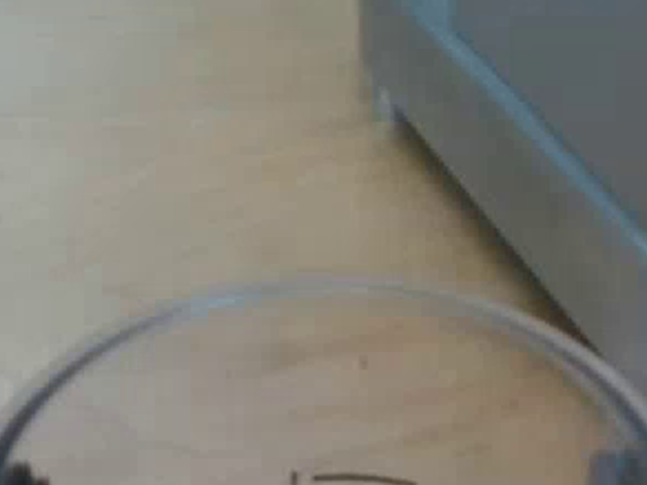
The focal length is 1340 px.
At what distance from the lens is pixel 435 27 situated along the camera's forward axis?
314 mm

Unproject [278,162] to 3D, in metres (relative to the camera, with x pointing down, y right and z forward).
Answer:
(-0.021, -0.012, 0.361)

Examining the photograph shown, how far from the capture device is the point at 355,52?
41.2 cm

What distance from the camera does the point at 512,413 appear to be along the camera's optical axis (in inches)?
4.65

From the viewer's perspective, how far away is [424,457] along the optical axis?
125 millimetres

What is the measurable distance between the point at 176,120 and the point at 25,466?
275mm

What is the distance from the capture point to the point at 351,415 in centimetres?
12.3

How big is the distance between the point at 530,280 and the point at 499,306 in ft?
0.04

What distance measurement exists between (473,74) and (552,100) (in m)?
0.03

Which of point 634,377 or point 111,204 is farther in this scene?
point 111,204

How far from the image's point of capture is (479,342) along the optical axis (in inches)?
4.51

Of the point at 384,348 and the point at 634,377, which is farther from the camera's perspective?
the point at 634,377

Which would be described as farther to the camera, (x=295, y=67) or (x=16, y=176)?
(x=295, y=67)

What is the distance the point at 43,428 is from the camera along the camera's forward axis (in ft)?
0.37

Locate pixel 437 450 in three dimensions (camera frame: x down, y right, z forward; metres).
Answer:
(0.019, 0.010, 0.124)

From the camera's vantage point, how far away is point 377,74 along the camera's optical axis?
1.172 ft

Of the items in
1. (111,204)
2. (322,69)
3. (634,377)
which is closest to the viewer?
(634,377)

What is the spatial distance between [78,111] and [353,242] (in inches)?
4.13

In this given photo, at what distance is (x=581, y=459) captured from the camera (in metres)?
0.12

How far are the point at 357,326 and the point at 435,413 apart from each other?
0.01m

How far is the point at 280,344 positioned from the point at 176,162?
0.816 ft

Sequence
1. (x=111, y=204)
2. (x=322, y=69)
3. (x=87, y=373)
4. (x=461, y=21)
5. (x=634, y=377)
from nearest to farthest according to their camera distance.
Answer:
(x=87, y=373), (x=634, y=377), (x=461, y=21), (x=111, y=204), (x=322, y=69)

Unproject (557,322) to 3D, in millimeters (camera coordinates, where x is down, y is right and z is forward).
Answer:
(18, 51, 297)
